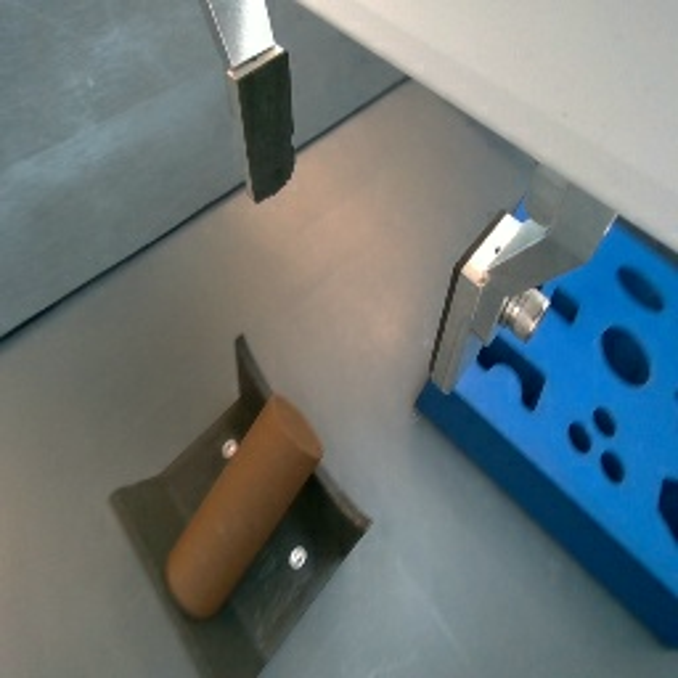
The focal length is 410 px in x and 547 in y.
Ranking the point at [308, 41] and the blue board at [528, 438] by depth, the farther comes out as the point at [308, 41].
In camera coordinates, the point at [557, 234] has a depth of nine centimetres.
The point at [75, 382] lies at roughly thirty-one centimetres from the camera.
